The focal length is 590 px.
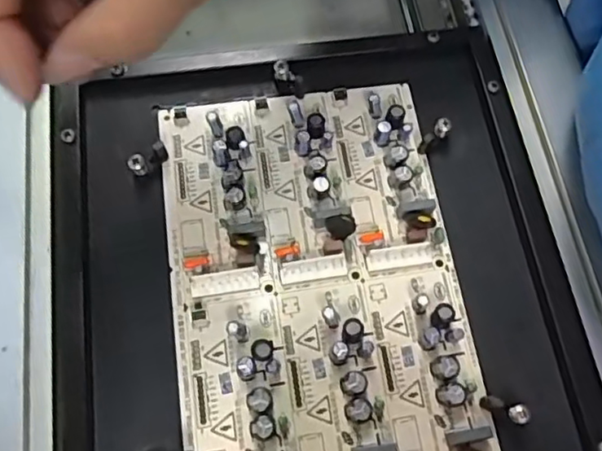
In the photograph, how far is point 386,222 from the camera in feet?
0.977

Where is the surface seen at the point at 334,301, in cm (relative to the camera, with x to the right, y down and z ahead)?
(1.6, 3.6, 28.4)

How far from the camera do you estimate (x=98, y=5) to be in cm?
16.5

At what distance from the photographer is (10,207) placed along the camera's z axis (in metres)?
0.264

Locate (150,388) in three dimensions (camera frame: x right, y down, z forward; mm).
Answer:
(-67, 72, 270)

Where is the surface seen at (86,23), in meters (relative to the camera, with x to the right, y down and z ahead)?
(-0.062, -0.059, 0.168)

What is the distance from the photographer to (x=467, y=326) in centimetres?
28.2

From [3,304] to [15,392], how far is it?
38mm

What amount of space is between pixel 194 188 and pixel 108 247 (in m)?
0.050

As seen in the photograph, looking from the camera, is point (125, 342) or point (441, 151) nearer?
point (125, 342)

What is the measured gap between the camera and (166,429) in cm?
26.6

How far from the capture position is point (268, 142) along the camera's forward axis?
1.011 ft

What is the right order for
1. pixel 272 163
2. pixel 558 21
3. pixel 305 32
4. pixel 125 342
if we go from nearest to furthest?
pixel 125 342 → pixel 272 163 → pixel 558 21 → pixel 305 32

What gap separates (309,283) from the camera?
28.5 centimetres

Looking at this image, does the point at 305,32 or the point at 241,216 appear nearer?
the point at 241,216

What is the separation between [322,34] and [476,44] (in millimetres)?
175

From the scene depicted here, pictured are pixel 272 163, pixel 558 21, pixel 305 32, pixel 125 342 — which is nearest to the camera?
pixel 125 342

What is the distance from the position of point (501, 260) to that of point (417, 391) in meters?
0.082

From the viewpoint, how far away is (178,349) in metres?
0.275

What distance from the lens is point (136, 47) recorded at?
0.579 feet

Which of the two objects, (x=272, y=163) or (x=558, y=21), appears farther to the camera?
(x=558, y=21)

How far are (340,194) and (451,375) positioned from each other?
10.1cm

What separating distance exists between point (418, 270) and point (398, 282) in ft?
0.037
